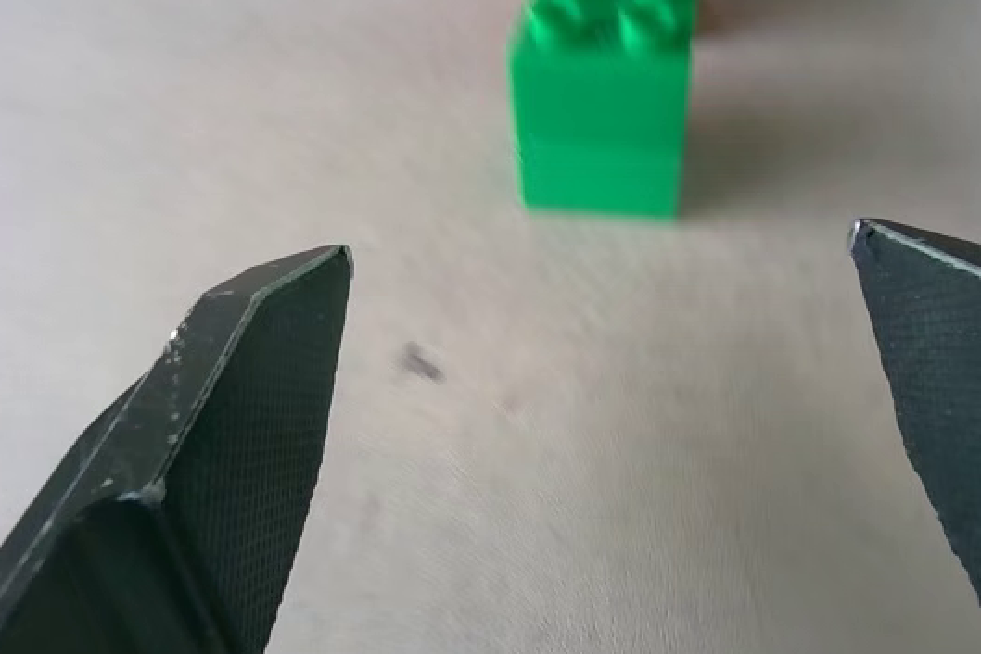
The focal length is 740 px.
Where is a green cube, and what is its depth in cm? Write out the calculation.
Position in the image: (603, 45)
Edges: (513, 74), (687, 87)
Apparent size = sqrt((687 - 513)^2 + (87 - 74)^2) = 174 px
Physical size: about 3.8 cm
Distance = focal length * physical size / apparent size = 740 * 3.8 / 174 = 16.2 cm
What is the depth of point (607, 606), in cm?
12.5
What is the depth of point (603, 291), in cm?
16.8
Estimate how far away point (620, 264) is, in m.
0.173
